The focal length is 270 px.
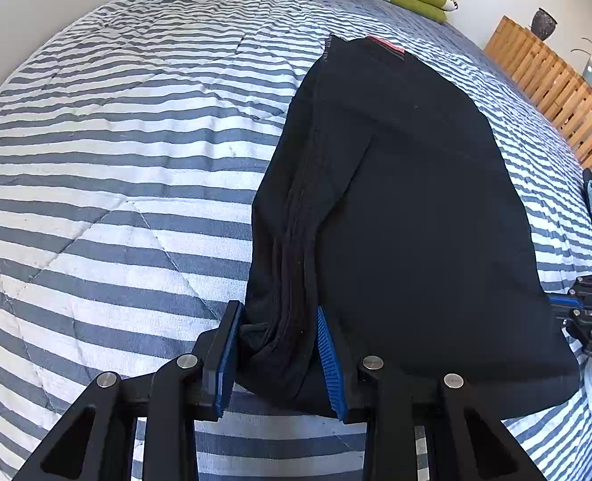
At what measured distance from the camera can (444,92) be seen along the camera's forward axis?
252 millimetres

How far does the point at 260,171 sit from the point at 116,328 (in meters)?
0.128

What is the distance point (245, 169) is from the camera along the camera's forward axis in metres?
0.171

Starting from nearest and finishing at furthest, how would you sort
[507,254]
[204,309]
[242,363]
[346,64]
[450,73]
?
1. [242,363]
2. [204,309]
3. [507,254]
4. [346,64]
5. [450,73]

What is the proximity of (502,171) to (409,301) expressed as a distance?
20.3 cm

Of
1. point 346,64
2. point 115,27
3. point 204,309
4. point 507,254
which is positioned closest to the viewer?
point 204,309

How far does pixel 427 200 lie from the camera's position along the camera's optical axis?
166mm

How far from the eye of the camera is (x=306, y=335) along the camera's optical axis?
11.4cm

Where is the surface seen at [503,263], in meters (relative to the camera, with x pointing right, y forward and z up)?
(0.157, 0.163, -0.018)

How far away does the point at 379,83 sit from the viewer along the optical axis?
0.203m

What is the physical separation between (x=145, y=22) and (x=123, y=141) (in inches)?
11.56

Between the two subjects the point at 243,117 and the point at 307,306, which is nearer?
the point at 307,306

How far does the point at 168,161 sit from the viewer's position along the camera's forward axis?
0.162 metres

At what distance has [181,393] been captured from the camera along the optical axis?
6.1 cm

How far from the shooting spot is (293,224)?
131 mm

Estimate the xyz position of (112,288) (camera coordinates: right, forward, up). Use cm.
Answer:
(-9.7, 12.0, -2.6)

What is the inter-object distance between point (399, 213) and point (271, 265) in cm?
8.3

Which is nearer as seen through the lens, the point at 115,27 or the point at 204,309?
the point at 204,309

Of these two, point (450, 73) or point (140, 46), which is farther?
point (450, 73)

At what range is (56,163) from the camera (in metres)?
0.141

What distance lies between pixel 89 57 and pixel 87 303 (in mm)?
313

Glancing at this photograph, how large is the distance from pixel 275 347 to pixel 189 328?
0.046 metres

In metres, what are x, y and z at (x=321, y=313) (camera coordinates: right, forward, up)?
(0.011, 0.109, -0.030)
